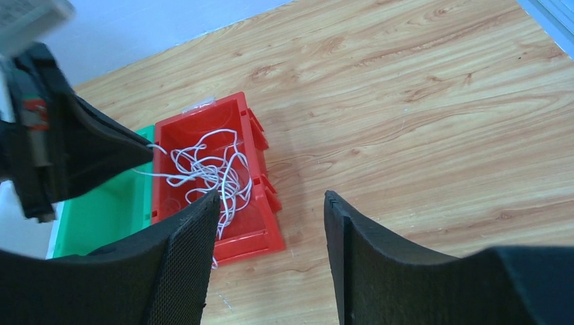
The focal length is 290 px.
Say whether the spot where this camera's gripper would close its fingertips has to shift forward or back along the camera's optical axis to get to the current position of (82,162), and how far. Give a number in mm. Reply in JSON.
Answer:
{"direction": "forward", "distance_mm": 66}

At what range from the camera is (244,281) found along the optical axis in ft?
1.049

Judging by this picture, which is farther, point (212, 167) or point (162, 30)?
point (162, 30)

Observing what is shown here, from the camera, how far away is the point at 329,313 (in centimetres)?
28.2

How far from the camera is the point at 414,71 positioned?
1.252 ft

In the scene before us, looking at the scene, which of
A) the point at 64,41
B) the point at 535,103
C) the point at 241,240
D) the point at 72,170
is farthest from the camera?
the point at 64,41

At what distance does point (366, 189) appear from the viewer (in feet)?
1.075

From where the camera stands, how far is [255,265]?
1.063 ft

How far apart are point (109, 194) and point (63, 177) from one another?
0.226m

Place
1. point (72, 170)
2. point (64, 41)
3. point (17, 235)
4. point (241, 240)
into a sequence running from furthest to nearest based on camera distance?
point (64, 41)
point (17, 235)
point (241, 240)
point (72, 170)

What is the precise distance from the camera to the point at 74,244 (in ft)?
1.069

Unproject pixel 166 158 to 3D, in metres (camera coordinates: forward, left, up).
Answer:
(0.342, 0.138, 0.003)

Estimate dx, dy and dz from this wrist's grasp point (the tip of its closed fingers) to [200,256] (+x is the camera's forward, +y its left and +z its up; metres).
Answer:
(-0.039, 0.026, -0.017)

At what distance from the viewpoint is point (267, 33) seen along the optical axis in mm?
501

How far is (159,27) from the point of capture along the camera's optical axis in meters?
0.529

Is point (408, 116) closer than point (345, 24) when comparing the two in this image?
Yes

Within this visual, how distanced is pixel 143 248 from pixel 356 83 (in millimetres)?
374

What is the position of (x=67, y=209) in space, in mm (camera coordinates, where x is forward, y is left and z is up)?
(335, 252, -57)

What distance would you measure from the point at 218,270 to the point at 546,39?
478 millimetres

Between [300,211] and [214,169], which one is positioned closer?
[300,211]

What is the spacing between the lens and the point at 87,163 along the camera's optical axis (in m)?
0.219

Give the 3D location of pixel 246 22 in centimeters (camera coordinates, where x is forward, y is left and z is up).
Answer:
(53.3, 6.9, 25.5)

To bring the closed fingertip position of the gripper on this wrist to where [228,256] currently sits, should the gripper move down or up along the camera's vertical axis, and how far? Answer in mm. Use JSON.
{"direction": "down", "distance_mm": 80}

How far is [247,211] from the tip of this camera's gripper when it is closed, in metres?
0.212

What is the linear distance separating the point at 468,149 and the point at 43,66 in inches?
14.78

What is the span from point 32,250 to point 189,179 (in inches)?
10.03

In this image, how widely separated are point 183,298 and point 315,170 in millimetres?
275
